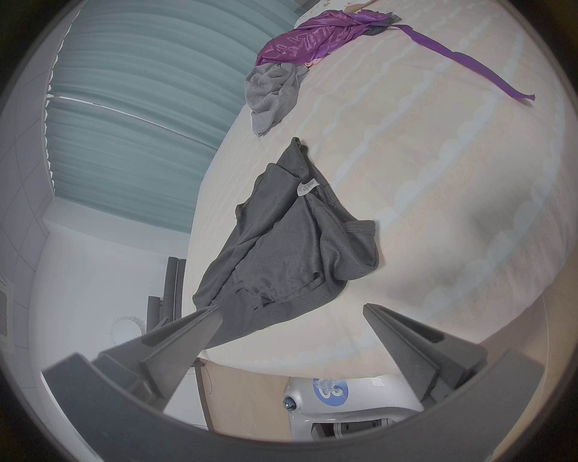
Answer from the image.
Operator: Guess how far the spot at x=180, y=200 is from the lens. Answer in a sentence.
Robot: The estimated depth of the spot at x=180, y=200 from the camera is 186.9 cm.
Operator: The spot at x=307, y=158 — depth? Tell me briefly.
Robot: The depth of the spot at x=307, y=158 is 21.9 cm.
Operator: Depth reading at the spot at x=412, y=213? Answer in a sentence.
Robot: The picture puts the spot at x=412, y=213 at a depth of 10.5 cm.
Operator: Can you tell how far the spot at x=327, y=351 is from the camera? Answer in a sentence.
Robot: Seen from the camera, the spot at x=327, y=351 lies at a depth of 13.0 cm.
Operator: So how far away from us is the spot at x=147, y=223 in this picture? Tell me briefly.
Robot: The spot at x=147, y=223 sits 199.7 cm from the camera.
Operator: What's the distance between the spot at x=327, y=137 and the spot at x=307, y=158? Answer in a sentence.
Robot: The vector from the spot at x=327, y=137 to the spot at x=307, y=158 has a length of 4.2 cm.
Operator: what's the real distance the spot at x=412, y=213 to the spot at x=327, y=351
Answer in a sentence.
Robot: The spot at x=412, y=213 and the spot at x=327, y=351 sit about 15.0 cm from each other.
